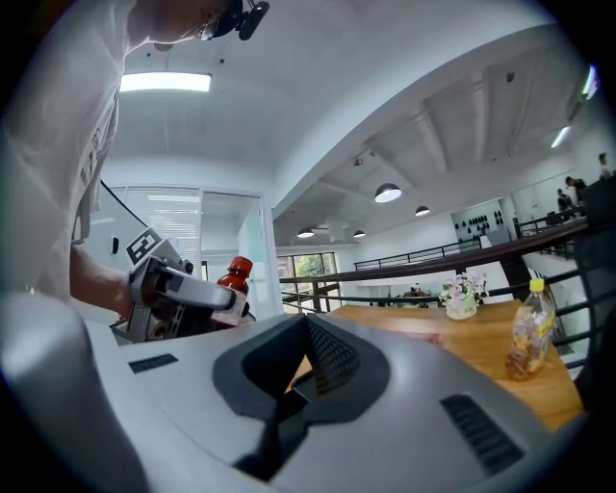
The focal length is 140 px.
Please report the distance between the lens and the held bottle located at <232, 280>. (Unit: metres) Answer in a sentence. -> The camera depth at the held bottle located at <232, 280> is 0.17 m.
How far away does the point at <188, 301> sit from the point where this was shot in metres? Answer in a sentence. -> In camera coordinates, the point at <188, 301> has a depth of 0.13 m.
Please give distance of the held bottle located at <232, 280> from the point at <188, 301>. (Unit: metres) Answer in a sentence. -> Measured in 3D, the distance from the held bottle located at <232, 280> to the point at <188, 301> is 0.06 m.
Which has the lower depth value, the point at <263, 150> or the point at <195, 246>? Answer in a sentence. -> When the point at <263, 150> and the point at <195, 246> are compared by distance to the camera, the closer is the point at <195, 246>.
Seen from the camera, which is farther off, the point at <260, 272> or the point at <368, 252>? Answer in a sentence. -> In terms of distance to the camera, between the point at <260, 272> and the point at <368, 252> the larger belongs to the point at <368, 252>.
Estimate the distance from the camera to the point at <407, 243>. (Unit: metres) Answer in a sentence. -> The point at <407, 243> appears at a camera distance of 5.39 m.
